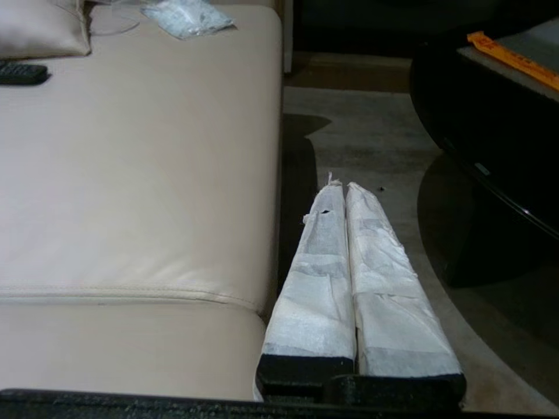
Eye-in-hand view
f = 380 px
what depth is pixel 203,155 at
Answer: 19.8 in
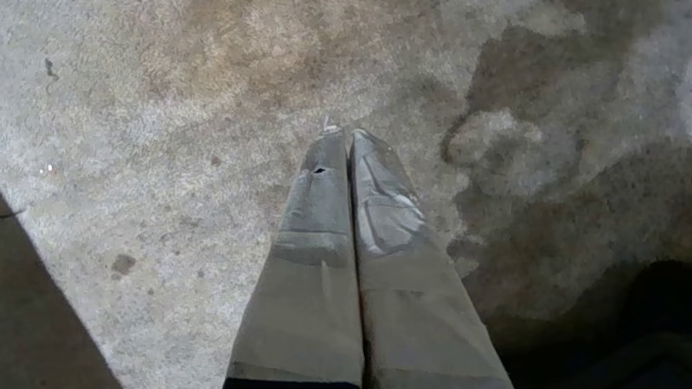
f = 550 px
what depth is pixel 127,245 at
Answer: 19.9 in
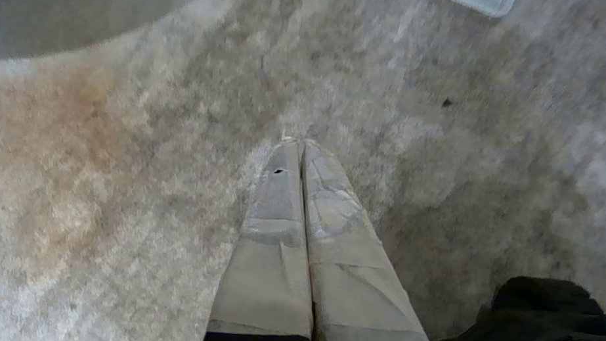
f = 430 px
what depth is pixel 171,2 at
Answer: 21.7 in
